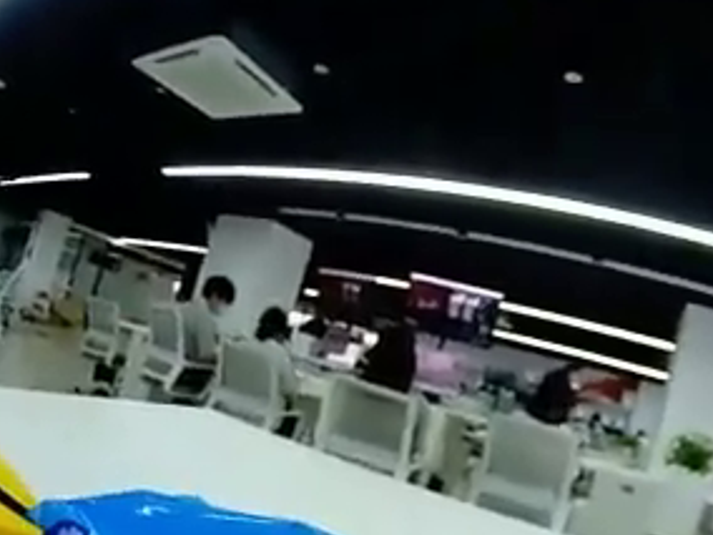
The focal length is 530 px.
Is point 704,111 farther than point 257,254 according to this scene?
No

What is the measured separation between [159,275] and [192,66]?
2379 millimetres

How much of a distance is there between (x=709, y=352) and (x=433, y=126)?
346.3cm

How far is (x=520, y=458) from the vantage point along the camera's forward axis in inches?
105.18

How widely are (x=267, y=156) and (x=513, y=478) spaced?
3.494 metres

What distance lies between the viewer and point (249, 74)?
3331 millimetres

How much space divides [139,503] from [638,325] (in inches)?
218.51

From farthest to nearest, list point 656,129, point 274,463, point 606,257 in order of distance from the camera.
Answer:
1. point 606,257
2. point 656,129
3. point 274,463

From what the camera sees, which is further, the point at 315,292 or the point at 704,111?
the point at 315,292

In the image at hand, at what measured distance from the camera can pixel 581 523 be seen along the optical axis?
2650 mm

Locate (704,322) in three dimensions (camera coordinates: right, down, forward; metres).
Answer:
(3.439, 0.385, 4.526)

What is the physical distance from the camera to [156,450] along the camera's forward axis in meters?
0.636

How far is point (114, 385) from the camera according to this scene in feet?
12.457

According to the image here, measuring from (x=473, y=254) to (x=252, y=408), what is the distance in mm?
2844

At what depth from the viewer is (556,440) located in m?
2.629

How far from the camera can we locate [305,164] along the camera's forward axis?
4.614 m

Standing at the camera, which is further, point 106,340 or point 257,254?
point 257,254

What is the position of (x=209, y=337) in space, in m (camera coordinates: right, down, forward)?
(-0.989, 0.442, 3.495)

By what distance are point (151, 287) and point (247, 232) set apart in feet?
3.561

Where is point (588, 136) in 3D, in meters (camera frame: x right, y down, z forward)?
(1.560, -0.975, 3.417)

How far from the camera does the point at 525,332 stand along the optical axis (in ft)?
16.408

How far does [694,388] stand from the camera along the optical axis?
4398 mm

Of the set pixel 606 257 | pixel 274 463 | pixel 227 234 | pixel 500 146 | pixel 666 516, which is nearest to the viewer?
pixel 274 463
